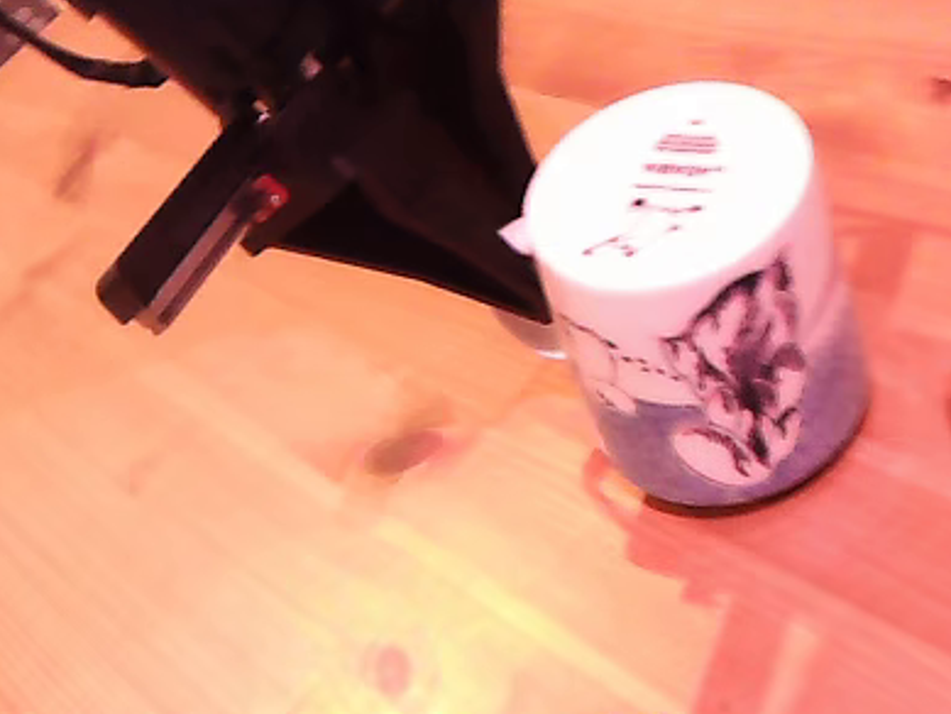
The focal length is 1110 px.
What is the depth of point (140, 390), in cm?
46.2
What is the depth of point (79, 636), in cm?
39.1
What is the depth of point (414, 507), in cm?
36.8
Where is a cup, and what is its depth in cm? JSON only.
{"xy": [678, 223], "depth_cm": 25.9}
